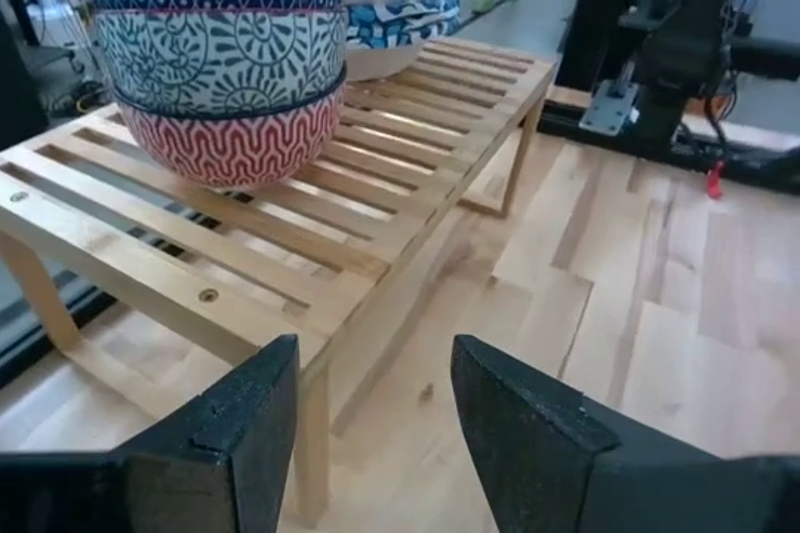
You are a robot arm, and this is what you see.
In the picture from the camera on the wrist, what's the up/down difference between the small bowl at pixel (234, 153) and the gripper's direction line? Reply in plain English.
Shift 1.2 in up to line up.

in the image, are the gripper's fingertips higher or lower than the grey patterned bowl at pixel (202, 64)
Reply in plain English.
In the image, the gripper's fingertips appear lower than the grey patterned bowl at pixel (202, 64).

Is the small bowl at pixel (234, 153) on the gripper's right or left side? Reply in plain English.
I'm going with left.

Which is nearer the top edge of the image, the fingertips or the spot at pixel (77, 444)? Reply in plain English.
The fingertips are nearer the top of the image than the spot at pixel (77, 444).

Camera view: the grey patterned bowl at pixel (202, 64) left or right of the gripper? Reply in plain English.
Pretty sure it's left.

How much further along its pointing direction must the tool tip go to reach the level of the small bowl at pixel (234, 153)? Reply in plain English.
Looks like 5.2 in.

